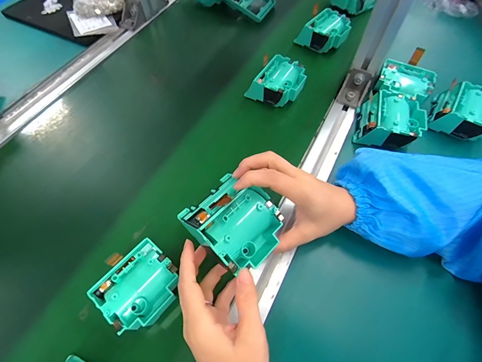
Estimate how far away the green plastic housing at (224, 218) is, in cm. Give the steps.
Opposite edges: (211, 189), (269, 253)
Real span ≈ 8.1 cm
Span in the image = √((269 − 211)² + (253 − 189)²) = 86 px
Focal length ≈ 270 px
Depth = focal length × real span ÷ span in the image = 270 × 8.1 ÷ 86 = 25.4 cm
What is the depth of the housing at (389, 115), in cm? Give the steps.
Opposite edges: (356, 118), (427, 118)
Real span ≈ 10.0 cm
Span in the image = 427 − 356 = 71 px
Depth = focal length × real span ÷ span in the image = 270 × 10.0 ÷ 71 = 38.0 cm
